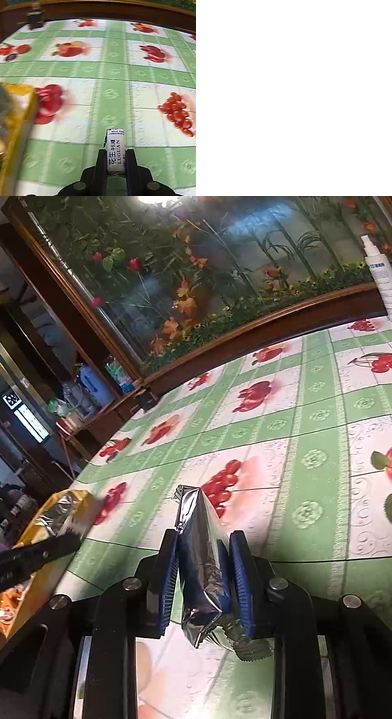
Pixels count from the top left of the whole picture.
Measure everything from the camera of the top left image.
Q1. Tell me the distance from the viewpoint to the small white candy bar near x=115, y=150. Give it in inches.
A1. The camera is 4.4 inches from the small white candy bar near x=115, y=150.

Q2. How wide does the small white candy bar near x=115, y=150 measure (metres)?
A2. It's about 0.013 metres across.

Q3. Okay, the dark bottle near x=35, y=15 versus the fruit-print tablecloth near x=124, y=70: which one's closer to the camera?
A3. The fruit-print tablecloth is closest.

